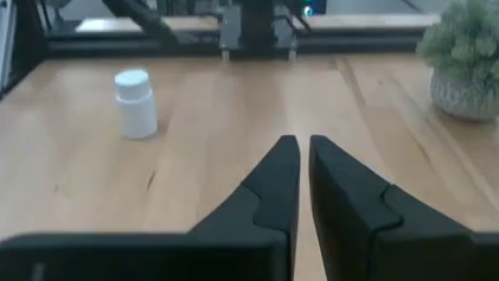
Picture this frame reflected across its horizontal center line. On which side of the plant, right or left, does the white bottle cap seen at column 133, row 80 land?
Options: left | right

left

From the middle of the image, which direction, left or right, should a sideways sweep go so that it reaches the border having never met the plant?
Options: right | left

left

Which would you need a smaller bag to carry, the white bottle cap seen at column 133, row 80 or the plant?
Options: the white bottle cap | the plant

the white bottle cap

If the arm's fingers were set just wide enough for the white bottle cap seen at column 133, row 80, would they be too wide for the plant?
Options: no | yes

no

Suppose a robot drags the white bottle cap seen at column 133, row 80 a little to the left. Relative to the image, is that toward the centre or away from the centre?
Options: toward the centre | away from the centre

away from the centre

